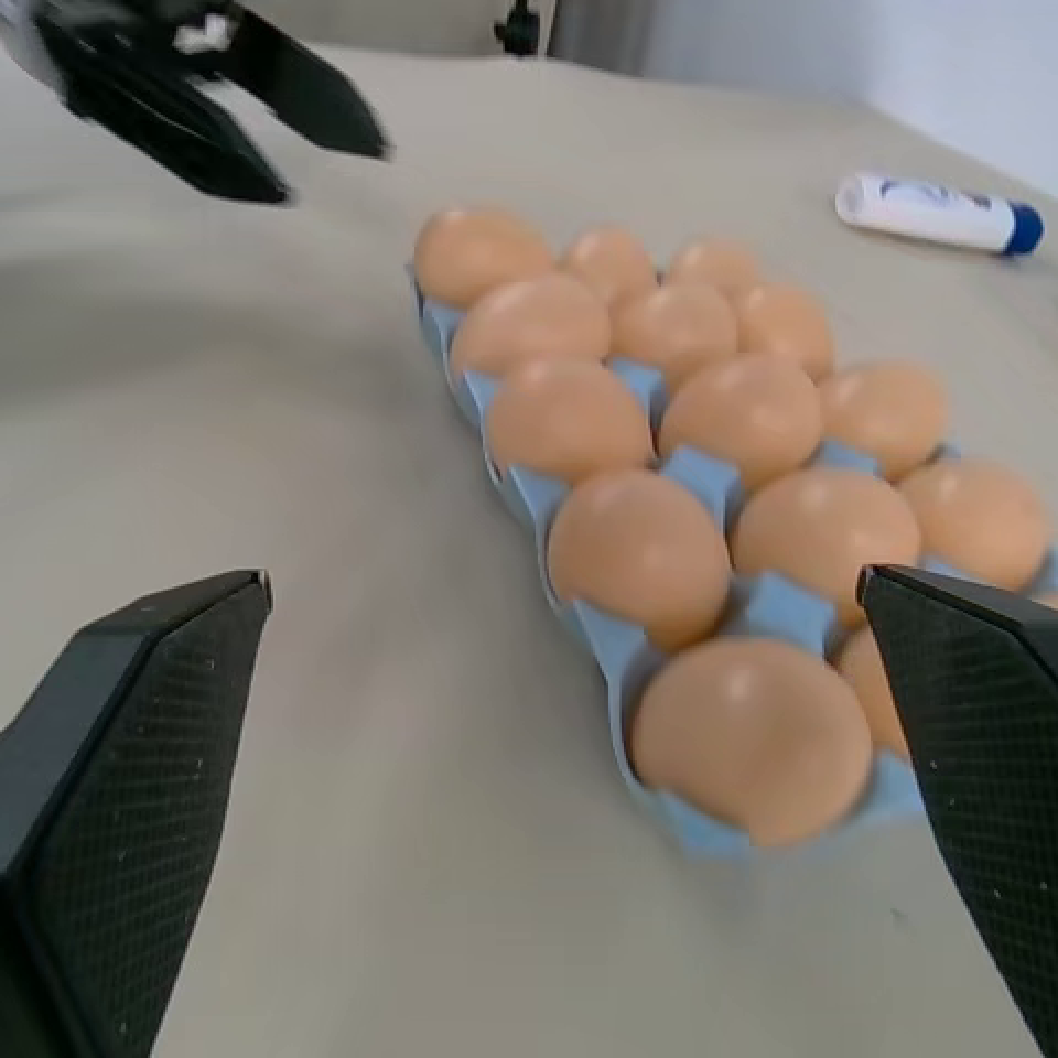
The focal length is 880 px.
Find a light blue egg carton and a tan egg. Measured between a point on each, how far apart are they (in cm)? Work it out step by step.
Light blue egg carton: pixel (770, 607), depth ≈ 19.9 cm
Tan egg: pixel (746, 728), depth ≈ 16.5 cm
Difference in the image plane ≈ 2.4 cm
Depth difference = 19.9 − 16.5 = 3.4 cm
Straight-line distance = √(difference in the image plane² + depth difference²) = √(2.4² + 3.4²) = 4.2 cm
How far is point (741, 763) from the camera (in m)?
0.16
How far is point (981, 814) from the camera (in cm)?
7.8
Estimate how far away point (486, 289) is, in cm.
29.4
